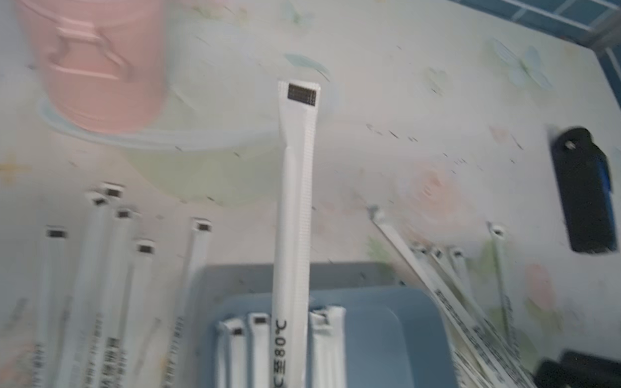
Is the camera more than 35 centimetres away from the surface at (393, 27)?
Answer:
yes
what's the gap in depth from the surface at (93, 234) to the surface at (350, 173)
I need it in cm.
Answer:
11.8 centimetres
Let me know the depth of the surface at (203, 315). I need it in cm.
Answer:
23.5 centimetres
